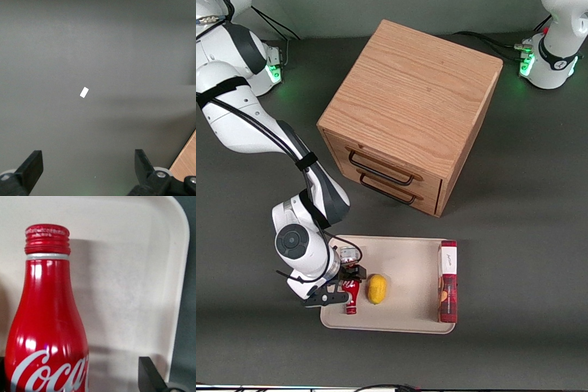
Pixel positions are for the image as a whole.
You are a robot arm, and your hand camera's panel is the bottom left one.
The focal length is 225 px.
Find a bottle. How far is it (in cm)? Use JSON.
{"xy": [47, 348], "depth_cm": 11.9}
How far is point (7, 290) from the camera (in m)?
0.18
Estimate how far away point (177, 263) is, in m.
0.16
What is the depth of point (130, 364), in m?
0.17
